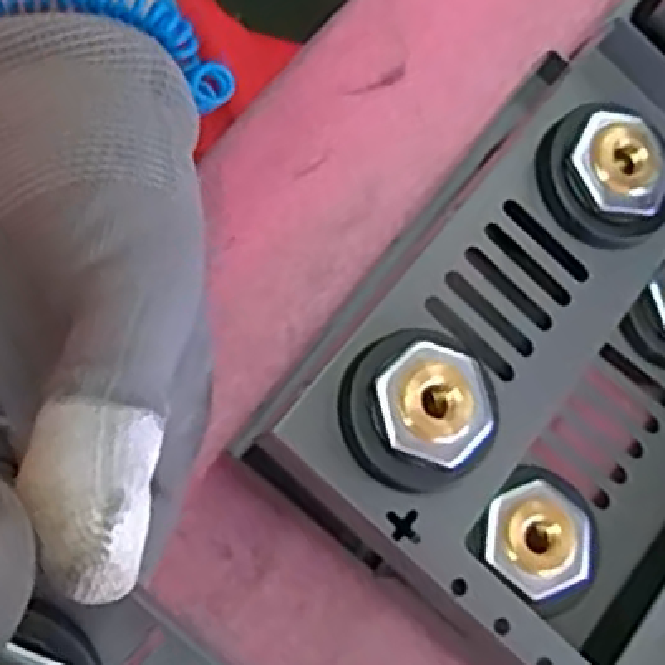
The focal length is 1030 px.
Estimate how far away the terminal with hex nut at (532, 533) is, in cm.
25.8
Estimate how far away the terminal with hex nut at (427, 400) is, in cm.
24.6
